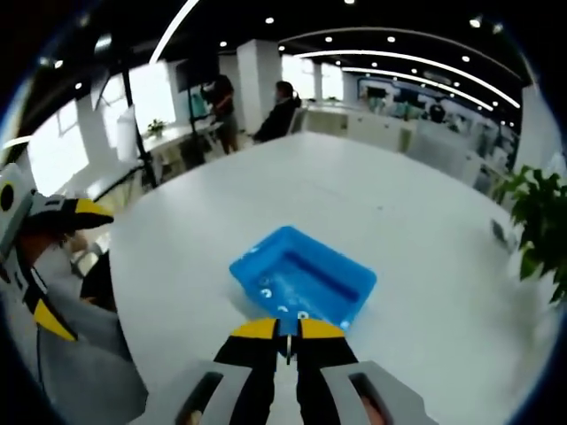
What is the depth value of the spot at (372, 213) (centimeters)? Reply in plain English.
Answer:
Looks like 41.4 centimeters.
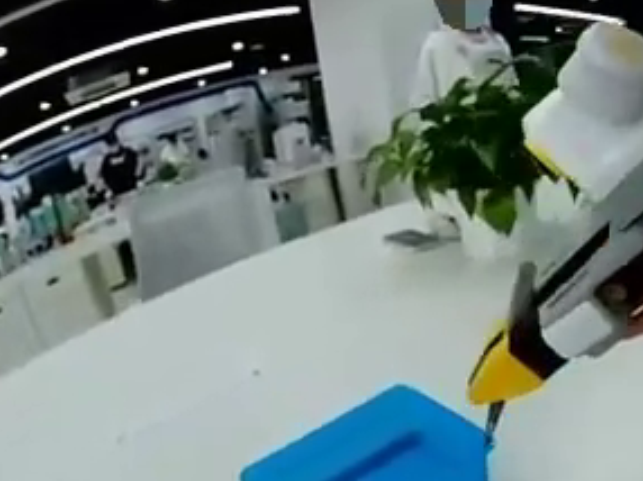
What is the depth value of the spot at (248, 412) (centimeters)? Reply in plain English.
Answer:
Looks like 52.3 centimeters.
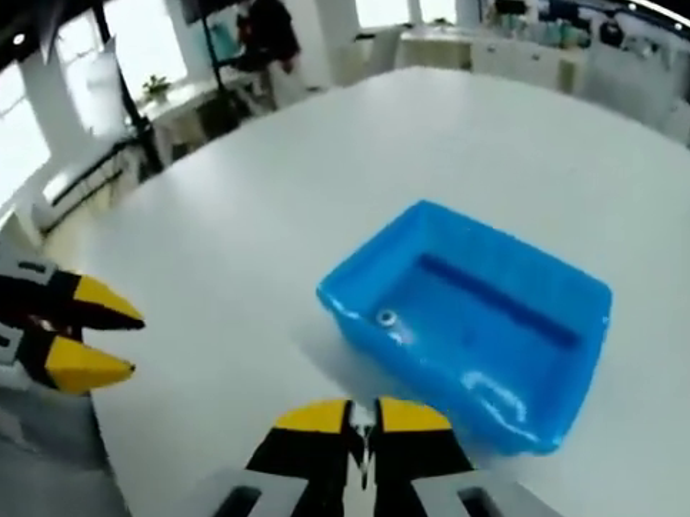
What is the depth value of the spot at (192, 256) (centimeters)? Reply in plain English.
Answer:
Looks like 33.1 centimeters.
